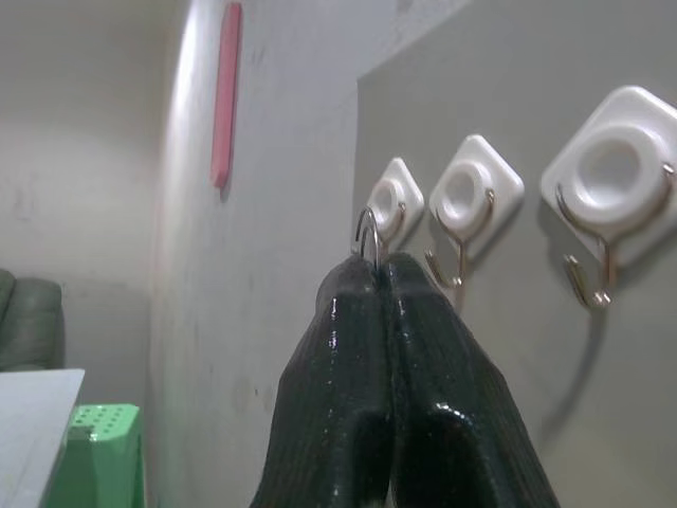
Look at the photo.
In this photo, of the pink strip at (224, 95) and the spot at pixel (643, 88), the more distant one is the pink strip at (224, 95).
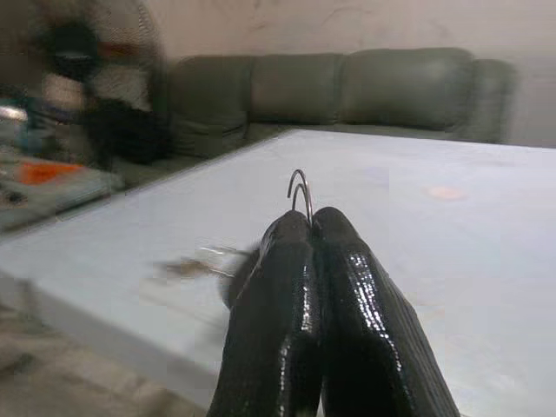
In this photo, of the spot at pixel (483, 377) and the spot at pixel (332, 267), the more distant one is the spot at pixel (483, 377).
